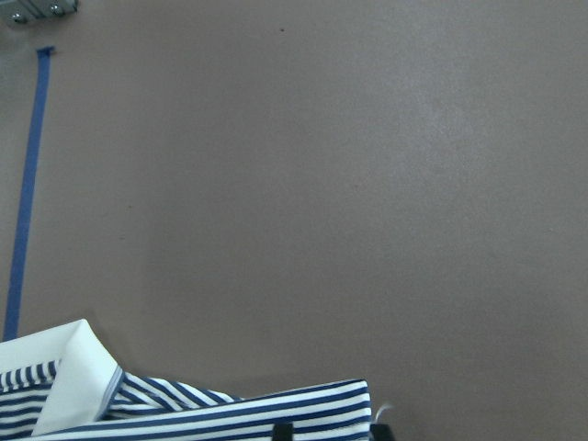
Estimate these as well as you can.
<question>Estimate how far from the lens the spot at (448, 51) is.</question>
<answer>approx. 270 mm</answer>
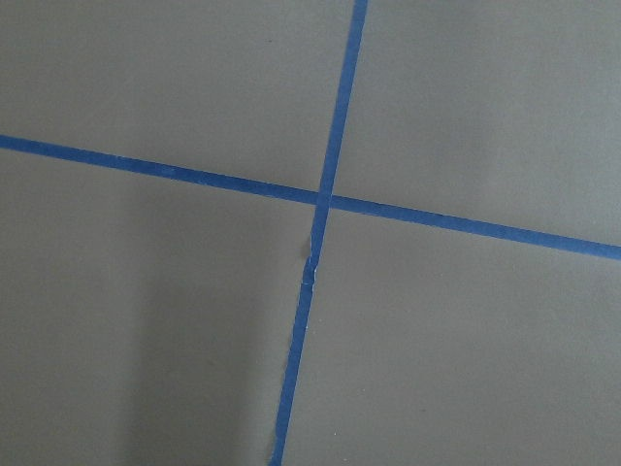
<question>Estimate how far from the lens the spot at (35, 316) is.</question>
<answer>approx. 343 mm</answer>
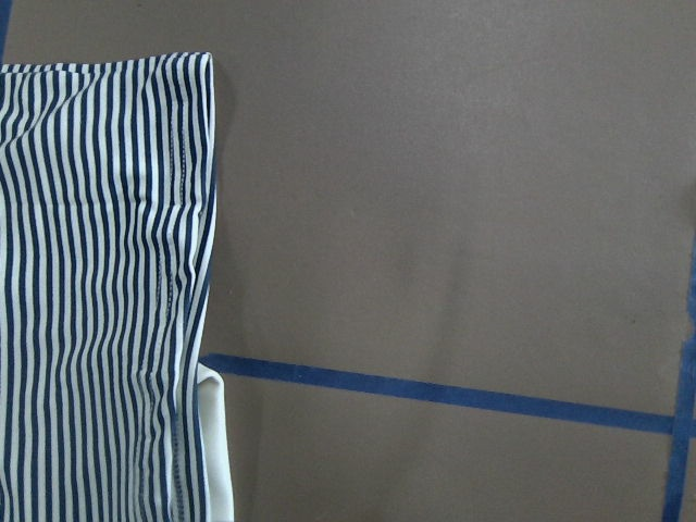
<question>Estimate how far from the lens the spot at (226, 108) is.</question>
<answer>approx. 273 mm</answer>
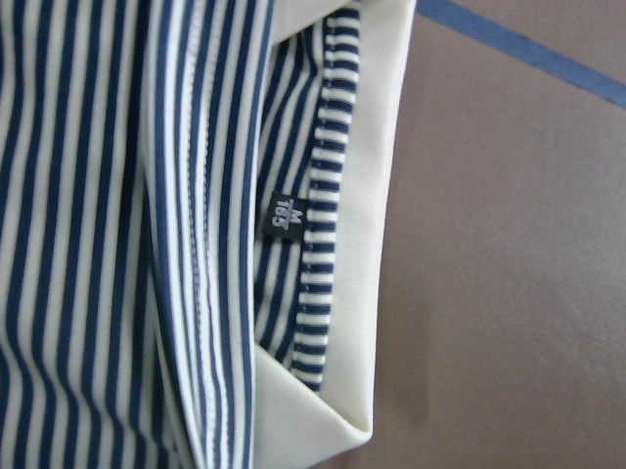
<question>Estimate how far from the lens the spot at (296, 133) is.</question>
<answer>approx. 146 mm</answer>
